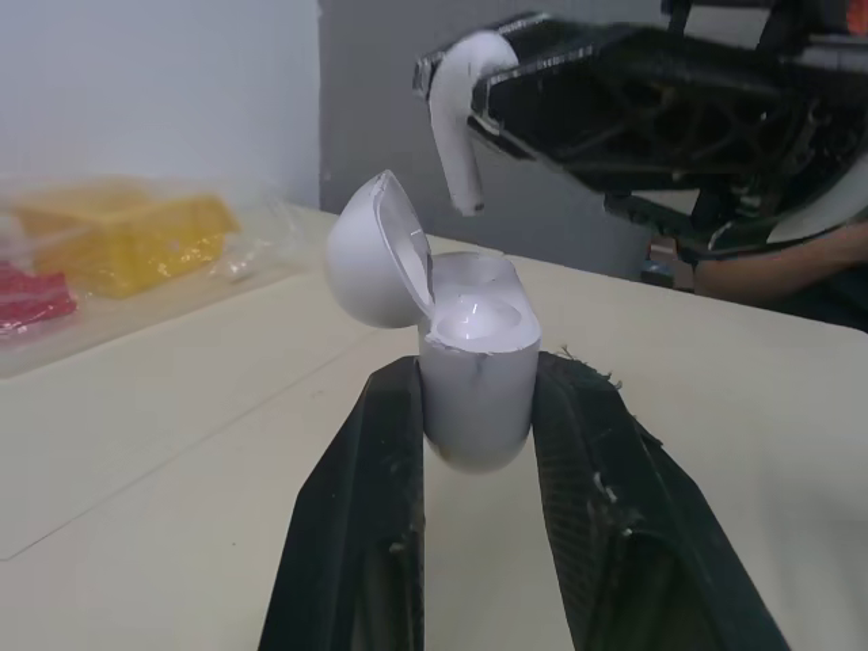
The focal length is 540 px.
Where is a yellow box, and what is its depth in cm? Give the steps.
Position in the image: (118, 240)
Opposite edges: (34, 252), (232, 219)
Apparent size = √((232 − 34)² + (252 − 219)²) = 201 px
True size ≈ 17.5 cm
Distance = focal length × true size / apparent size = 540 × 17.5 / 201 = 47.0 cm
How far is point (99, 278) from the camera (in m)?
0.439
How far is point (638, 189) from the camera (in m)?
0.113
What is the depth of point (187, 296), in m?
0.481
